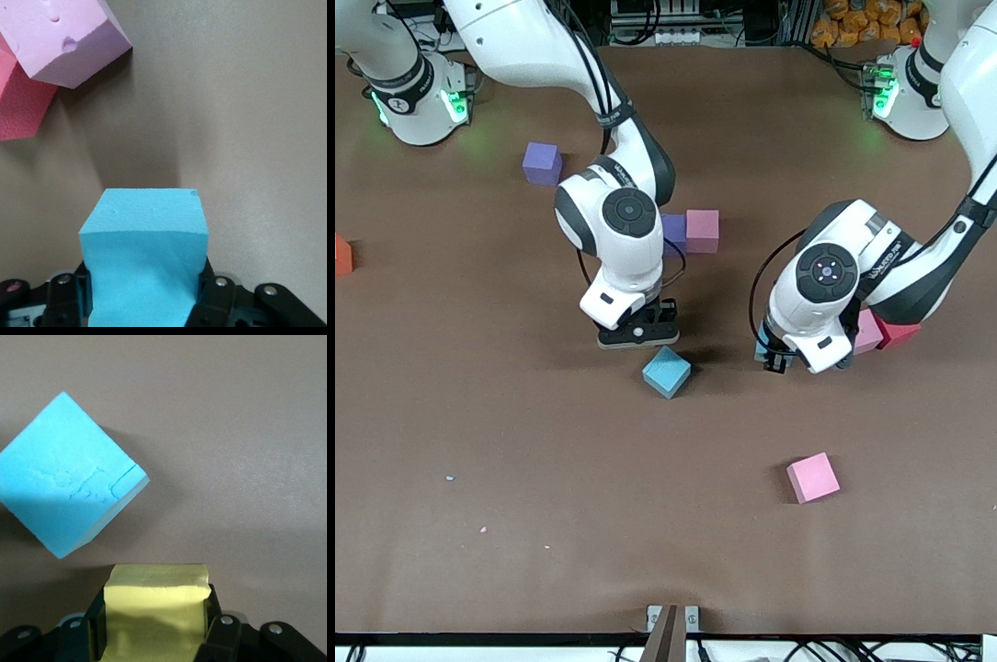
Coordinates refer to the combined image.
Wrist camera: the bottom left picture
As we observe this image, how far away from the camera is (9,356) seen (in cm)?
19.0

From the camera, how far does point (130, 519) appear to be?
192 millimetres

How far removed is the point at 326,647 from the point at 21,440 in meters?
0.250

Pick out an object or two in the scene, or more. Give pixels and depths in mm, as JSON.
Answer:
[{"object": "yellow block", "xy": [156, 602], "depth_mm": 130}, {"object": "loose light blue block", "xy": [61, 493], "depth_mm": 133}]

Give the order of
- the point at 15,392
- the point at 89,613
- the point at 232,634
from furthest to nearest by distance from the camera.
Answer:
the point at 15,392
the point at 89,613
the point at 232,634

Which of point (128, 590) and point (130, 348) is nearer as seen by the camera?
point (128, 590)

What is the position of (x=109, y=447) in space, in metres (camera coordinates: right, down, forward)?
(-0.027, -0.026, 0.133)

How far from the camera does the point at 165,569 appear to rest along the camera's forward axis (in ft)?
0.569

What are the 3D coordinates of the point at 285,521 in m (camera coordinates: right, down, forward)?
(0.092, 0.017, 0.194)

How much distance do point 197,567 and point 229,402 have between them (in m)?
0.122

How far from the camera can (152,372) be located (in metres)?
0.192

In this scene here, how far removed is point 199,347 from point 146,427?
0.233 ft

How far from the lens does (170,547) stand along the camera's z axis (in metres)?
0.193

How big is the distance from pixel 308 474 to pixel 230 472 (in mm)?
60

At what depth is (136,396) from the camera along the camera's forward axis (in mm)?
192

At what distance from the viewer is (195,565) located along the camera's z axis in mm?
191

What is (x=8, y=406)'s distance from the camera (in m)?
0.191

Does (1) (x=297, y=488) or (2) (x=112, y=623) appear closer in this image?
(2) (x=112, y=623)
